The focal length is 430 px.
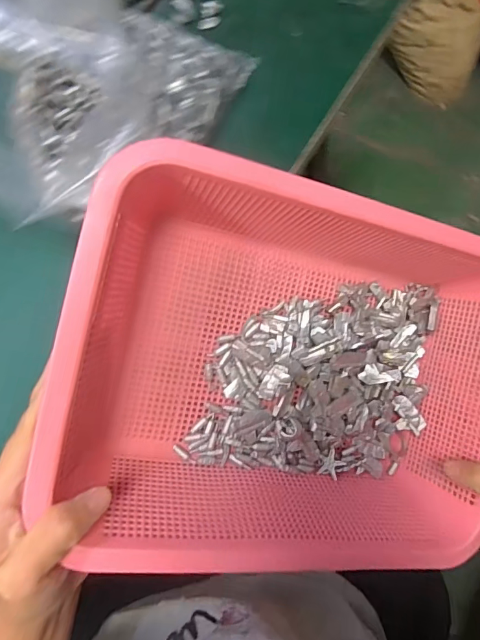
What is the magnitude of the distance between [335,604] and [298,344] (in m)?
0.26

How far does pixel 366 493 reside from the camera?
0.34 m

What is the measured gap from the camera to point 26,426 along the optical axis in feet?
0.73

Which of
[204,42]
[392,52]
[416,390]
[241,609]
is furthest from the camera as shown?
[392,52]

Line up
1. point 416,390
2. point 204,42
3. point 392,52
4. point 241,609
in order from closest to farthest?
point 241,609 → point 416,390 → point 204,42 → point 392,52

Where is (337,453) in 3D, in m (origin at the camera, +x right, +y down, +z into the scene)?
(0.079, 0.106, 0.348)

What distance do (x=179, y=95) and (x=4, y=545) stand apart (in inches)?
15.16

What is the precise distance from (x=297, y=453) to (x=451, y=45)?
134.9cm

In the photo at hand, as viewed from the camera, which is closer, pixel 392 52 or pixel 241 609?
pixel 241 609

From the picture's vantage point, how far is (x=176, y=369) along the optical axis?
1.035 ft

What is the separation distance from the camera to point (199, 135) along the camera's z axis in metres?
0.44

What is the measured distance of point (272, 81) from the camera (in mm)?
487

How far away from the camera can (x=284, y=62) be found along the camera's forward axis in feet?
1.62

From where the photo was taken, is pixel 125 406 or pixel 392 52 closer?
pixel 125 406

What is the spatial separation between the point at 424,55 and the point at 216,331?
131.3cm

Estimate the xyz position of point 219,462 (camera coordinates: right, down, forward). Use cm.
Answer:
(-1.4, 10.3, 32.2)

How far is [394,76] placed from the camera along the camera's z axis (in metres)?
1.31

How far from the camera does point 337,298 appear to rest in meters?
0.34

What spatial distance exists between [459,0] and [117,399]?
142.2 centimetres

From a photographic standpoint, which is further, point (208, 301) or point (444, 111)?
point (444, 111)

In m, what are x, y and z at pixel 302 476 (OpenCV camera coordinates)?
(0.049, 0.119, 0.334)

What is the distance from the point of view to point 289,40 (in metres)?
0.50

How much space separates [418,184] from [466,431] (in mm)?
1104
